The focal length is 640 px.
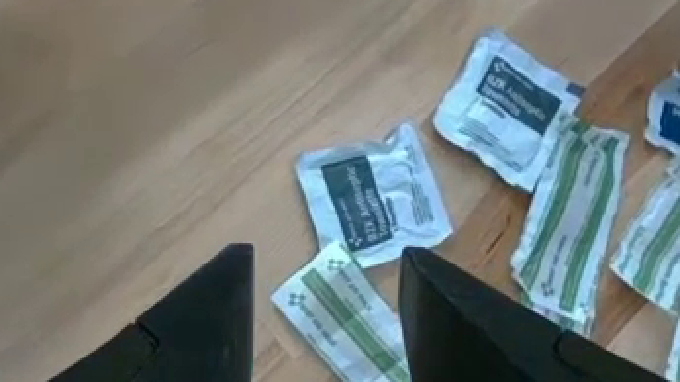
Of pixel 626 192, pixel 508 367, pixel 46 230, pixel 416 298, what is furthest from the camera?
pixel 626 192

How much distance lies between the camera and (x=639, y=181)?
0.298m

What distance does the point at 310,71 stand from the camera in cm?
25.8

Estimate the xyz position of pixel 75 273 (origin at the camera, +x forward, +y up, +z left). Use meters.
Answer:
(0.223, -0.030, 0.097)

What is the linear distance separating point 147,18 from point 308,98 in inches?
2.80

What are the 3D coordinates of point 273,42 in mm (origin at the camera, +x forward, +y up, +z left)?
(255, 60, 28)

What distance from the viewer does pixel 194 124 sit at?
0.242 metres

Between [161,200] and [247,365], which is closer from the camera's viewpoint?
[247,365]

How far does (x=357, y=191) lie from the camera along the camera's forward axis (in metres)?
0.256

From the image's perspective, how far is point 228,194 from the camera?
243mm

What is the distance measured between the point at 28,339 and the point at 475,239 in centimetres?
17.8

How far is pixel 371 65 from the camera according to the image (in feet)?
0.875

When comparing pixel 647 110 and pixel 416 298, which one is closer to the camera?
pixel 416 298

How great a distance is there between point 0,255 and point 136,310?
5.2cm

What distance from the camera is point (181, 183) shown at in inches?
9.38

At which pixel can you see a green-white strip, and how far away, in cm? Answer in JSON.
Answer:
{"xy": [351, 337], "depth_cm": 24.9}

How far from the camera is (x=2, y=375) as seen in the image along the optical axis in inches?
8.36

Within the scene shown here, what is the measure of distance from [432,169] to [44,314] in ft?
0.530
